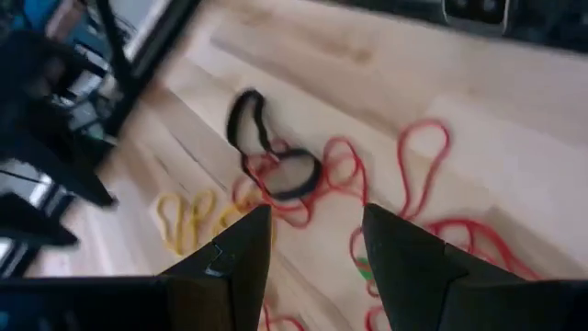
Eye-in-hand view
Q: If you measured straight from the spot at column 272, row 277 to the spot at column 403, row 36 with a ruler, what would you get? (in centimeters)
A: Looks like 22.4 cm.
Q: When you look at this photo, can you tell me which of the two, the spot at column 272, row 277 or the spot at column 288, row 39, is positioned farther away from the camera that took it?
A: The spot at column 288, row 39 sits farther back.
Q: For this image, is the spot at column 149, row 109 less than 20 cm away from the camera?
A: No.
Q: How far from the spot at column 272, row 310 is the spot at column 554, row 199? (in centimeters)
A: I get 19.5 cm.
